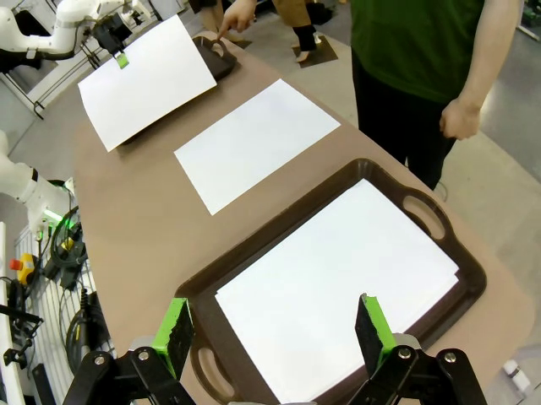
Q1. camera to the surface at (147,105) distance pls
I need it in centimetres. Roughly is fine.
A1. Approx. 65cm

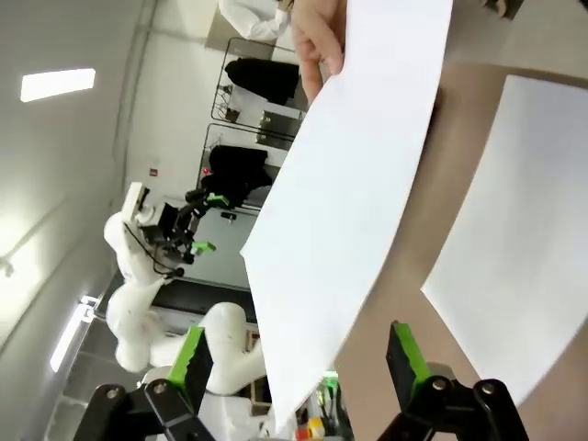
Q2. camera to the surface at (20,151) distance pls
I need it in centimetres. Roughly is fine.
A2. Approx. 184cm

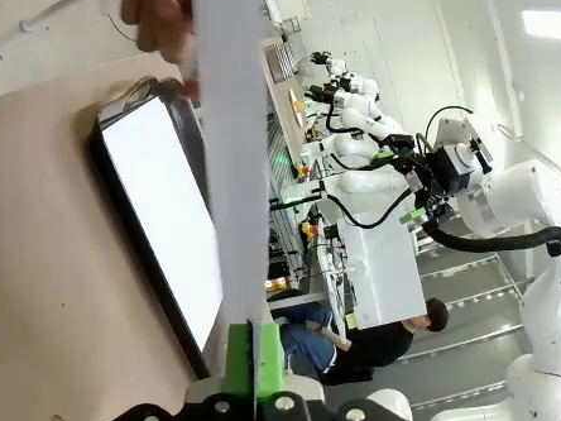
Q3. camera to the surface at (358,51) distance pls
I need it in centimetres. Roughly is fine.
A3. Approx. 505cm

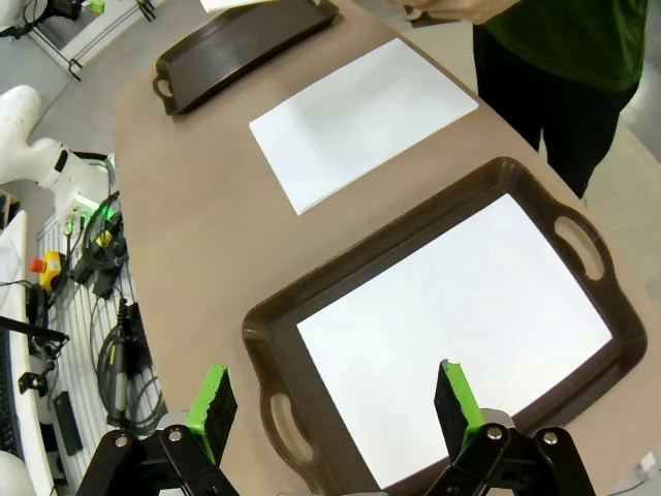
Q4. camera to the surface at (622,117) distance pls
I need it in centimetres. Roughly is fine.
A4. Approx. 121cm

